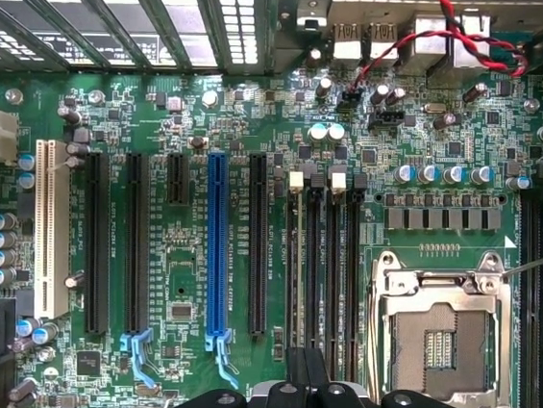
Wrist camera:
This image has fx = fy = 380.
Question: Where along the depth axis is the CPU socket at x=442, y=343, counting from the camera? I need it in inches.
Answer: approx. 8 in

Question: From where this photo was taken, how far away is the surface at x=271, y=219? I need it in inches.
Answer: approx. 8 in

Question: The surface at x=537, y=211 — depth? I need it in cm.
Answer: approx. 20 cm

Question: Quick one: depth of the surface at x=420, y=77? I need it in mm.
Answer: approx. 202 mm

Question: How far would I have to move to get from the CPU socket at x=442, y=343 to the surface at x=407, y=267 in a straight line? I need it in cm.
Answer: approx. 4 cm

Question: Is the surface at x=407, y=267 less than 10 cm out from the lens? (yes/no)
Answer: no

